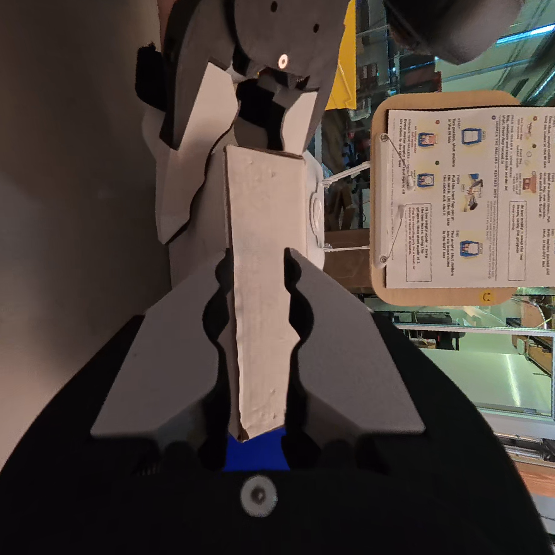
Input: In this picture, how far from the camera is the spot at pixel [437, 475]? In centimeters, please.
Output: Estimated at 5.7 centimeters.
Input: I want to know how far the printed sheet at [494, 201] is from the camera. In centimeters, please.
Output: I'd estimate 51.4 centimeters.
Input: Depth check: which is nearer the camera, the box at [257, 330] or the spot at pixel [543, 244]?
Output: The box at [257, 330] is closest.
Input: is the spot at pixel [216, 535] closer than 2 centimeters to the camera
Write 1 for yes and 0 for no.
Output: 0
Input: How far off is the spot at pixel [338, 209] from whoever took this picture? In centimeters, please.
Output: It's roughly 359.4 centimeters from the lens.
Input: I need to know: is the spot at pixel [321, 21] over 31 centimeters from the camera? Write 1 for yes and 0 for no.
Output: 0
